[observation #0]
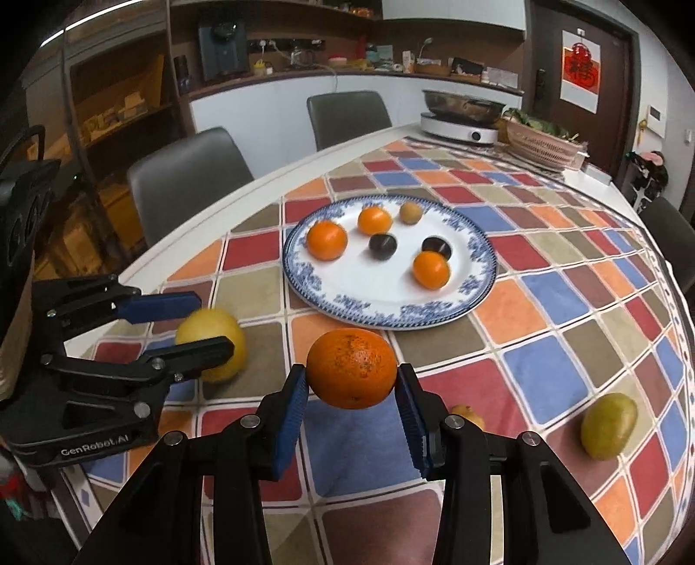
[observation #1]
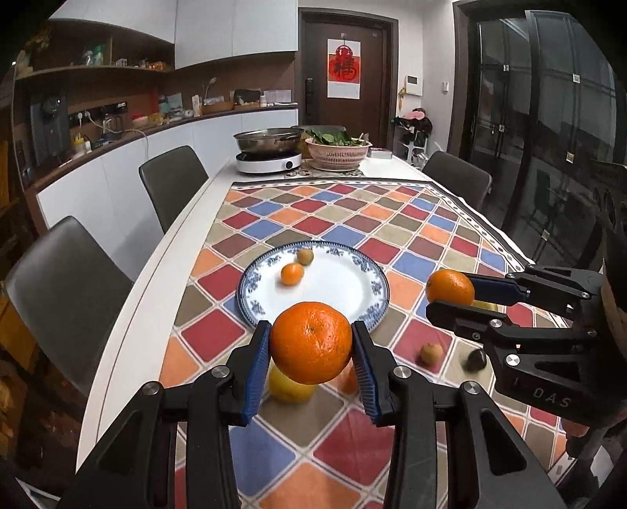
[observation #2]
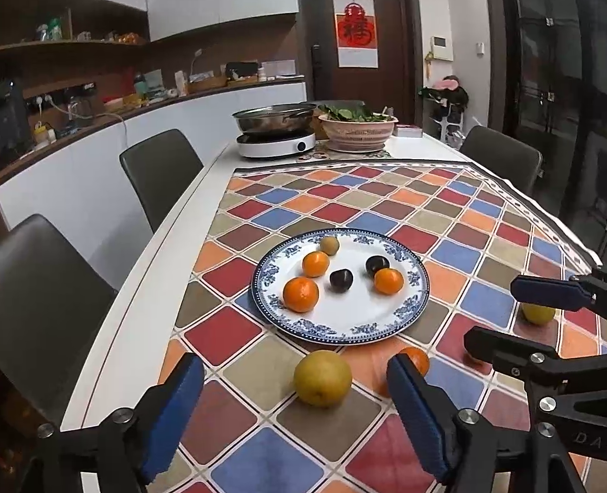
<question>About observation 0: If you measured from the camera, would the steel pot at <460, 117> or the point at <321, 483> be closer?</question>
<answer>point at <321, 483></answer>
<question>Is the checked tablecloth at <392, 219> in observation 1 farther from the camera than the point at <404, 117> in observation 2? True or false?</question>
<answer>False</answer>
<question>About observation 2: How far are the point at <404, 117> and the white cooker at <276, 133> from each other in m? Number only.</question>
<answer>1.969</answer>
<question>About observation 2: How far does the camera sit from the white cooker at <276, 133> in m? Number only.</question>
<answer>0.840</answer>
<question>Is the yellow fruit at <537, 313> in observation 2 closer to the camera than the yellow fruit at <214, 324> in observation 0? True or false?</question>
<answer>False</answer>
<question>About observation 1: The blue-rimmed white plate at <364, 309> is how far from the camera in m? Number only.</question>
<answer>0.315</answer>
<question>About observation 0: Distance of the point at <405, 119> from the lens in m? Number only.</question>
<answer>1.629</answer>
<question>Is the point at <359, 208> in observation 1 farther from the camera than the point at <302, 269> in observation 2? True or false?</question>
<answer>True</answer>
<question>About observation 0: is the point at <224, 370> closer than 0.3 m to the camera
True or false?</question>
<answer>True</answer>
